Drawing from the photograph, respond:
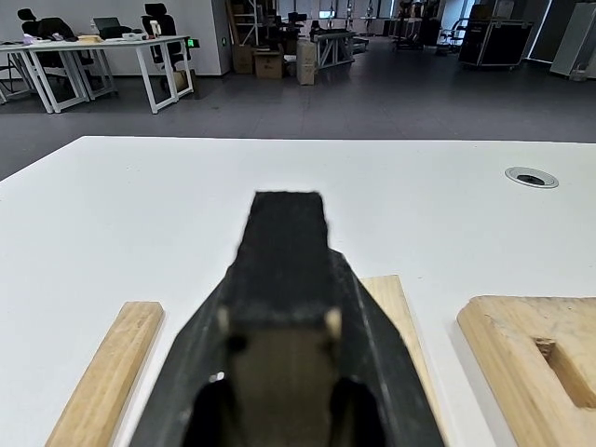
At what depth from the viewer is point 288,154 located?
1.458 feet

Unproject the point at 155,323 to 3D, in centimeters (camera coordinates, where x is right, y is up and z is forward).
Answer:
(-9.5, -5.7, 18.9)

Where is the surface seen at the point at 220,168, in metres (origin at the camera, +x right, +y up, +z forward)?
(-0.113, 0.103, 0.410)

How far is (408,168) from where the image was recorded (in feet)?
1.308

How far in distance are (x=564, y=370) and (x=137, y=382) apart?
0.785 feet

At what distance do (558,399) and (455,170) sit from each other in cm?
31.7

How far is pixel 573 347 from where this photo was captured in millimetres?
154

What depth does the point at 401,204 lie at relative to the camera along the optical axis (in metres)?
0.327

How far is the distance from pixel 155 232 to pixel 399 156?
0.350m

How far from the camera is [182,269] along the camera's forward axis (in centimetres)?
24.7

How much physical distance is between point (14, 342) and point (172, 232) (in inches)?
5.64

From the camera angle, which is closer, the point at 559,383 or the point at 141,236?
the point at 559,383

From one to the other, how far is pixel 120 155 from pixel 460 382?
0.520 metres

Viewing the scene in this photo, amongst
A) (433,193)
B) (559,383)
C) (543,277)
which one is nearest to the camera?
(559,383)

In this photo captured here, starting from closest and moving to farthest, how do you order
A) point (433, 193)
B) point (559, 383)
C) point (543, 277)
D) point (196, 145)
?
point (559, 383), point (543, 277), point (433, 193), point (196, 145)

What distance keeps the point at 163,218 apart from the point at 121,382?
0.197 metres

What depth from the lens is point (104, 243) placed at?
27.9 cm

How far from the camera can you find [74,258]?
0.261 meters

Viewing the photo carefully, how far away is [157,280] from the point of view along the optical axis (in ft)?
0.777

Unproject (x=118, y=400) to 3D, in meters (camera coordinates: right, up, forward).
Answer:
(-0.093, -0.084, 0.146)

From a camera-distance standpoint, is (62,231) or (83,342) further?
(62,231)

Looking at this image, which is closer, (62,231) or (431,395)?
(431,395)

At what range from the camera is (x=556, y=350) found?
158mm
